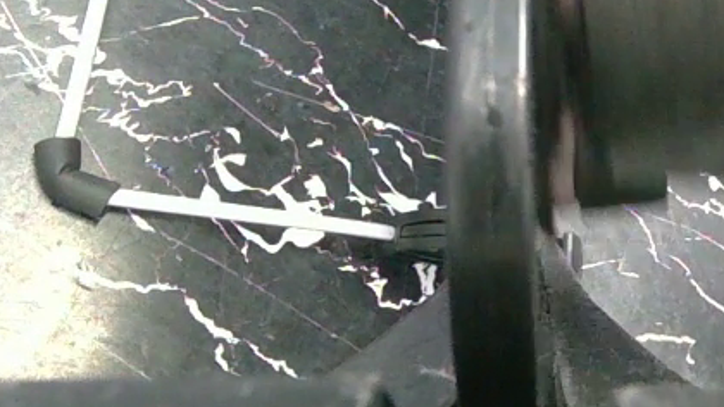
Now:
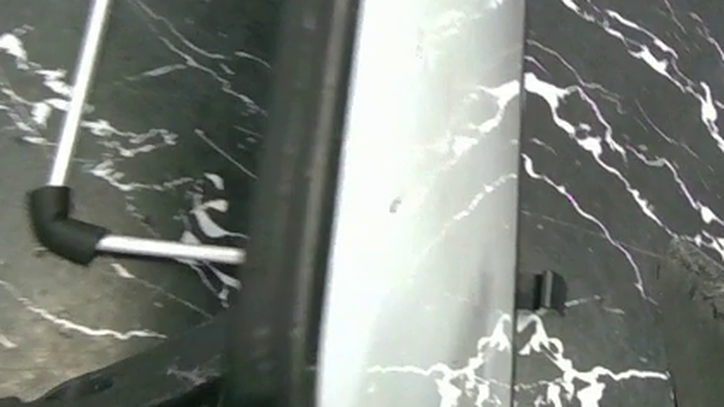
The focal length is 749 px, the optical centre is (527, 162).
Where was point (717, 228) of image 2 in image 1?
out of view
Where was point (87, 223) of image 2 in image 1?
[97, 176]
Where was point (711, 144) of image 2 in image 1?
hidden
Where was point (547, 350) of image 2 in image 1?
hidden
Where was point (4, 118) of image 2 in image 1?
[16, 63]
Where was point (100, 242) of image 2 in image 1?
[113, 196]
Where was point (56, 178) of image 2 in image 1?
[65, 129]
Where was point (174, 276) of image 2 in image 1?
[195, 230]
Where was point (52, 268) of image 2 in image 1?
[68, 218]
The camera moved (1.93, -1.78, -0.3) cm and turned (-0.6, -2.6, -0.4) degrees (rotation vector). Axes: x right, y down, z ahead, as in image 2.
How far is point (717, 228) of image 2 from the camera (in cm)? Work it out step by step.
In image 1: out of view, so can't triangulate
Depth ≈ 35.2 cm
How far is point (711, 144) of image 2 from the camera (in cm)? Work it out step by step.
In image 1: hidden, so can't triangulate
Depth ≈ 36.8 cm
